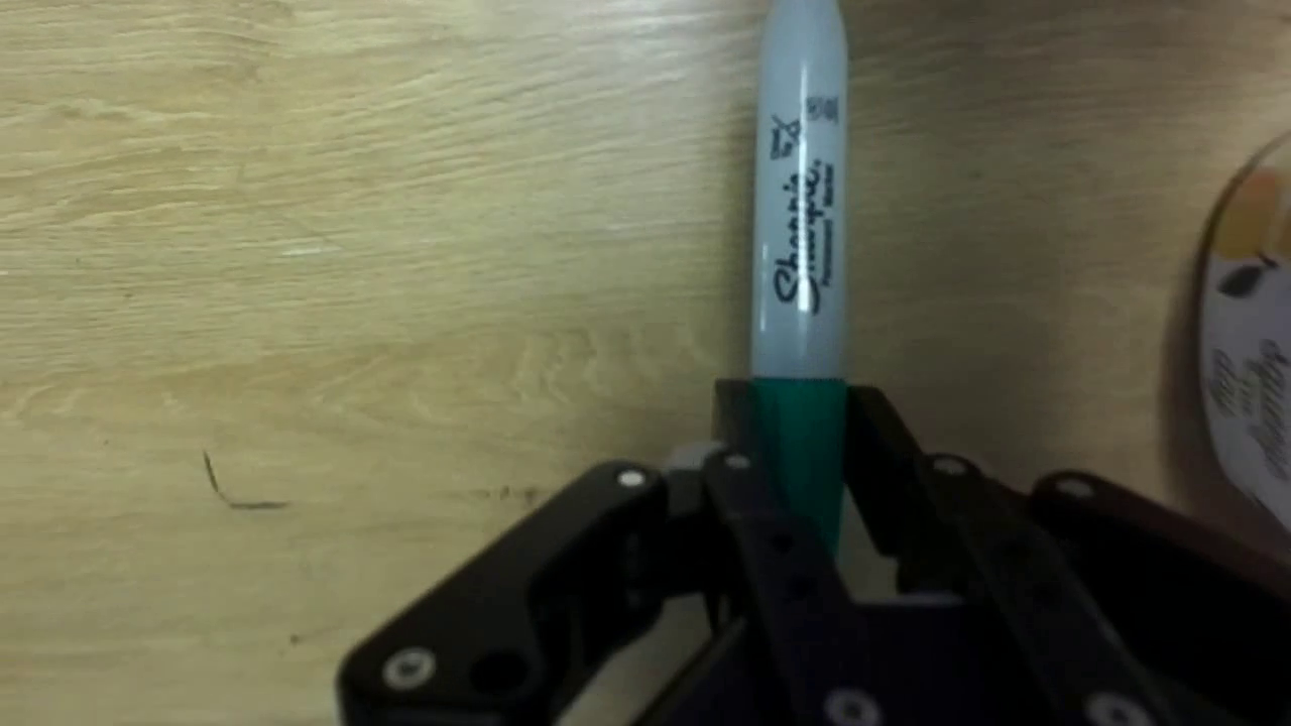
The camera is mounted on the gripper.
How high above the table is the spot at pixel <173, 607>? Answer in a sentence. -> Its height is 0.0 centimeters.
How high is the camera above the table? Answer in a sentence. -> It's 28.0 centimeters up.
